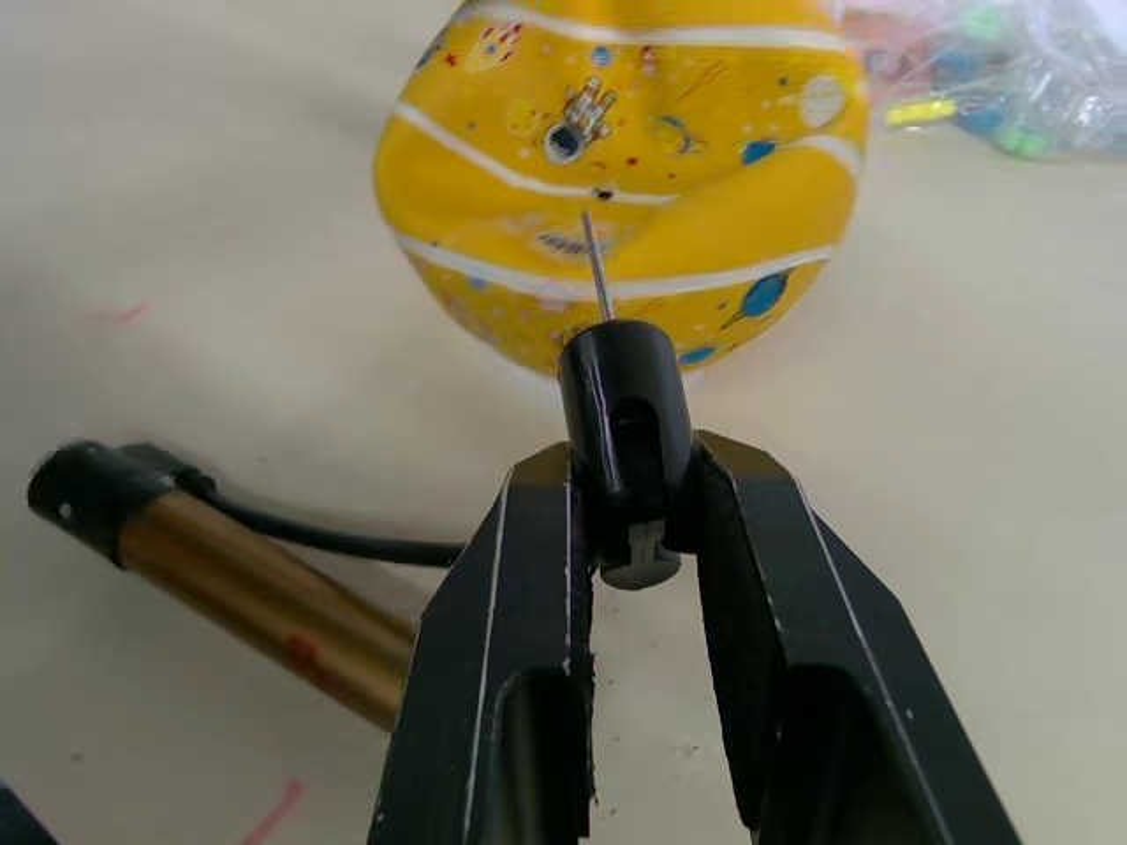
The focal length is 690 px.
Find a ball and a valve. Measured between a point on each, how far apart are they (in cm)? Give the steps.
Ball: at (618, 159), depth ≈ 25.5 cm
Valve: at (601, 196), depth ≈ 25.0 cm
Difference across the image ≈ 1.7 cm
Depth difference = 25.5 - 25.0 = 0.5 cm
Distance = sqrt(difference across the image^2 + depth difference^2) = sqrt(1.7^2 + 0.5^2) = 1.8 cm
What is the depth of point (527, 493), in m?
0.085
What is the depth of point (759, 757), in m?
0.065
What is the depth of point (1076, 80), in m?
0.436
